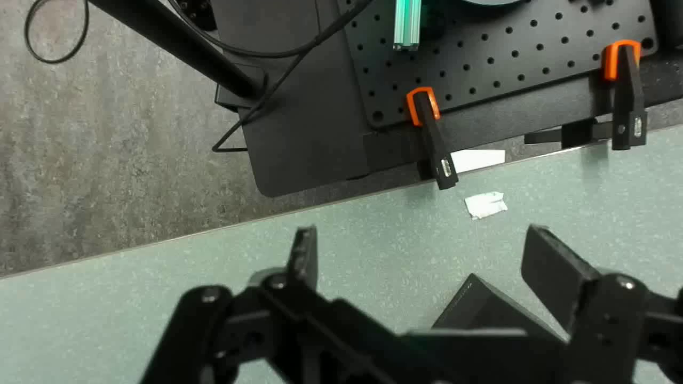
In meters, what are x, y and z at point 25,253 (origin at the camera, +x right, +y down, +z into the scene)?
(-1.275, 0.242, 1.574)

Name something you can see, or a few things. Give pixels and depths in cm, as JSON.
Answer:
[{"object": "white tag", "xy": [487, 208], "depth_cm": 44.7}, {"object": "black box", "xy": [459, 304], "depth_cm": 42.6}, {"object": "bare table", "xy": [129, 321], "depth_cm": 49.9}]

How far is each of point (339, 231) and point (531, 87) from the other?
27.5 centimetres

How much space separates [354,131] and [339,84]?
2.37 inches

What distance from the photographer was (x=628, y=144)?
398 millimetres

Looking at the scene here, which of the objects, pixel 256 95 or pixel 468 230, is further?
pixel 256 95

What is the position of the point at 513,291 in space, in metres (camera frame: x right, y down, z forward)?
(0.193, 0.112, 0.447)

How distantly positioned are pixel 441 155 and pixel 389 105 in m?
0.087

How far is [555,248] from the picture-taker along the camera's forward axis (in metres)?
0.136

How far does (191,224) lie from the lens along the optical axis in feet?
4.916

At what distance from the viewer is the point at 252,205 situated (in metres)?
1.473

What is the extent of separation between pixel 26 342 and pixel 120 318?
0.459 ft

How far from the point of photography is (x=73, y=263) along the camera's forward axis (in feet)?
1.677

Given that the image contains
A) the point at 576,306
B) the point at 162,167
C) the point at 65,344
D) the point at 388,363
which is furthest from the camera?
the point at 162,167

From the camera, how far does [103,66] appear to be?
4.999 feet

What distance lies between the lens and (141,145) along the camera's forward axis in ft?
4.968

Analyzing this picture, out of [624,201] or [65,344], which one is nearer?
[624,201]

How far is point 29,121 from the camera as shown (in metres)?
1.565
